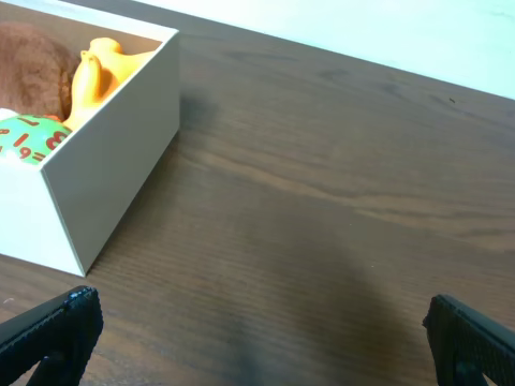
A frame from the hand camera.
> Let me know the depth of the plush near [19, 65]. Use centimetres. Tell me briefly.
Close to 26.5 cm.
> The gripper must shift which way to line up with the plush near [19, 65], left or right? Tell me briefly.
The plush near [19, 65]? left.
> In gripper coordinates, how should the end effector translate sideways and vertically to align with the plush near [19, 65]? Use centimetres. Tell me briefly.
You'd move 18.7 cm left and 4.9 cm up.
